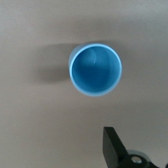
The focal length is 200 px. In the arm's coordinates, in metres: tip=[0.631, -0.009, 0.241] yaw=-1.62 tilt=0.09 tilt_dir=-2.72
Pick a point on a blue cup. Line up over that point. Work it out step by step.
Blue cup: pixel (95, 69)
Where the gripper would land: (47, 75)
Gap right in the picture ≈ 0.092 m
Gap up in the picture ≈ 0.015 m
Picture right, in the arm's axes = (cos(yaw), sin(yaw)) = (cos(-1.62), sin(-1.62)) = (-0.049, -0.999)
Picture up, in the arm's axes = (-sin(yaw), cos(yaw)) = (0.999, -0.049)
Move = gap right × picture right + gap up × picture up = 0.092 × (-0.049, -0.999) + 0.015 × (0.999, -0.049) = (0.010, -0.093) m
Goal = tip + move = (0.631, -0.009) + (0.010, -0.093) = (0.641, -0.102) m
Length of the move = √(0.010² + (-0.093)²) = 0.094 m
Lined up before the move (within 0.02 m)? 0.094 ≥ 0.02, so no
